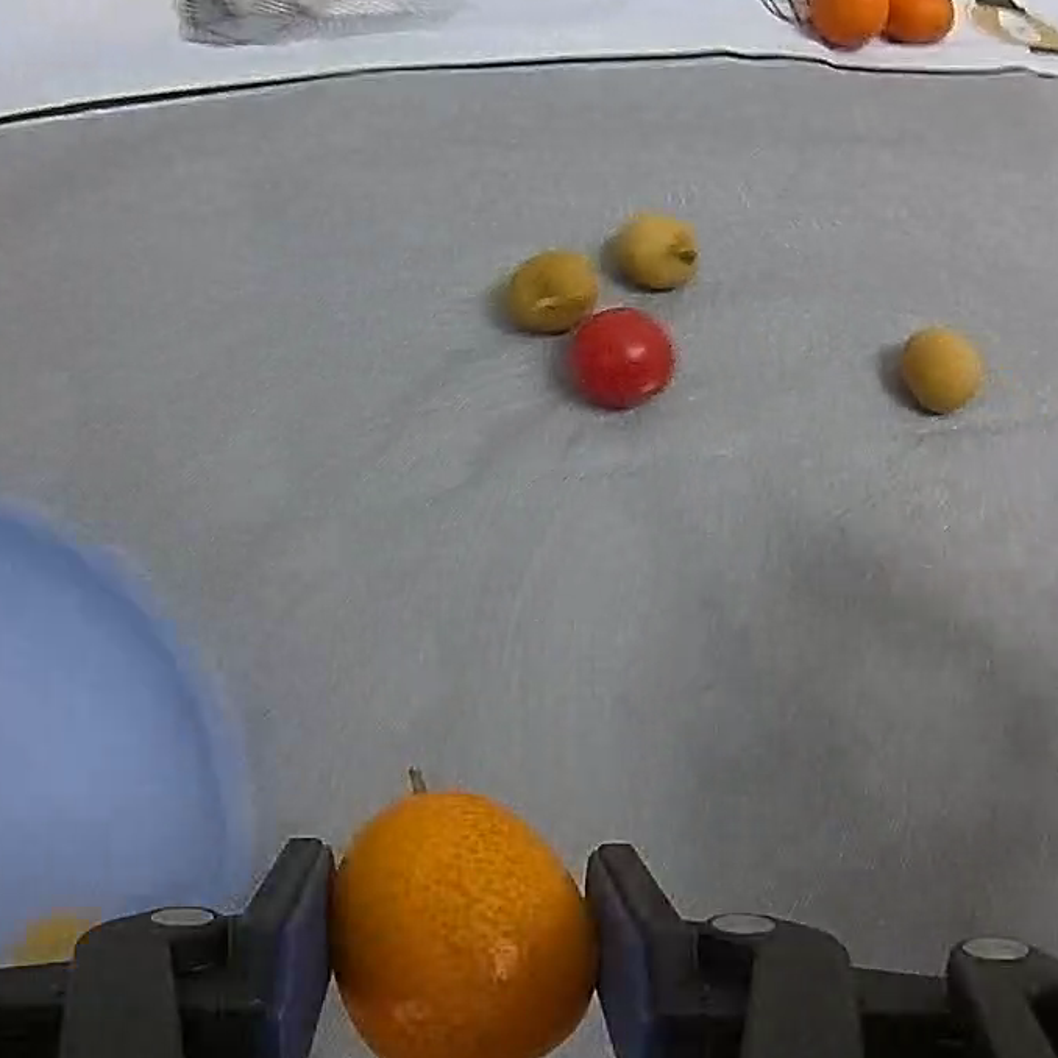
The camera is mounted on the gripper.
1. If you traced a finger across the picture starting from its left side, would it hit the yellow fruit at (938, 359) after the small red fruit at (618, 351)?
yes
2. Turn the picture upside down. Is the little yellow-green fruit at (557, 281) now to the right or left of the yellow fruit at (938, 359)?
right
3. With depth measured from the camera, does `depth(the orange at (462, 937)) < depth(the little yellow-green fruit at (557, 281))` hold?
yes
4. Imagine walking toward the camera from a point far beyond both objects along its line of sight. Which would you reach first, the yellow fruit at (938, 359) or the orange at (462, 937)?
the yellow fruit
